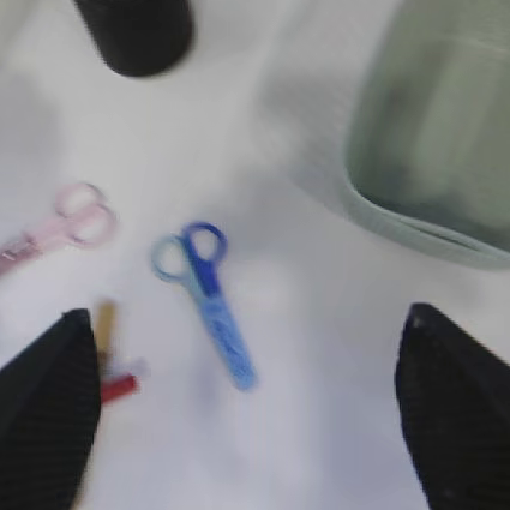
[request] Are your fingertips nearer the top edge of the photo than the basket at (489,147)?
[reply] No
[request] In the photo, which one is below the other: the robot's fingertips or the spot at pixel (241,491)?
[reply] The spot at pixel (241,491)
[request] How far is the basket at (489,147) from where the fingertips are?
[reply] 360 mm
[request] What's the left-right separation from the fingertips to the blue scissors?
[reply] Left 28 mm
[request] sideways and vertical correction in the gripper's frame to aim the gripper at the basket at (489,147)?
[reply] Right 183 mm and down 70 mm
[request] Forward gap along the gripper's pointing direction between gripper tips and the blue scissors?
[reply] 250 mm
